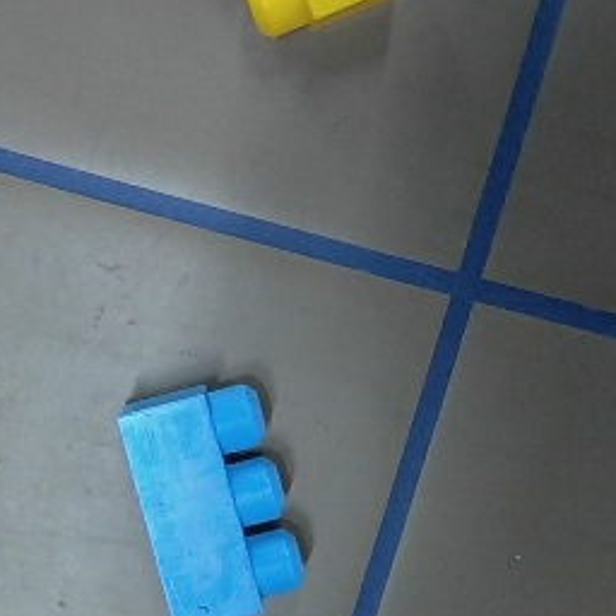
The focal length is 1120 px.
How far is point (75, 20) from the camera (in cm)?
46.6
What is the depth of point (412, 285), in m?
0.470
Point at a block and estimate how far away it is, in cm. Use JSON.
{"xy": [203, 489], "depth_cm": 45.6}
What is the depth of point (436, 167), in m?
0.463
